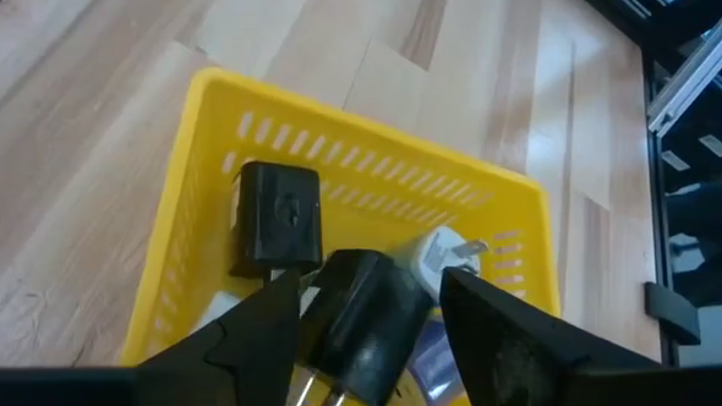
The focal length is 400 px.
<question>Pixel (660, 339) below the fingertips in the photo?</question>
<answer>Yes.</answer>
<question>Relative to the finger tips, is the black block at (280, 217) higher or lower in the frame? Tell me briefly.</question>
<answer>The black block at (280, 217) is higher in the frame.</answer>
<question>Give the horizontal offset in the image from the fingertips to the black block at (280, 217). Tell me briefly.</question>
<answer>Roughly 3.2 cm left for the black block at (280, 217).</answer>
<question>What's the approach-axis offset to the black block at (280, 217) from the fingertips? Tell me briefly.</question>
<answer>I'd say 4.4 cm.</answer>
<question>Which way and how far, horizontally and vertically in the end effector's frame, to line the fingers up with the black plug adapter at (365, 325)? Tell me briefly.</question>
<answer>Shift 0.2 cm left and 2.1 cm down.</answer>
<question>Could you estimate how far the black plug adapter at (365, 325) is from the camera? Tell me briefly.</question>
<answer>Maybe 12.9 cm.</answer>
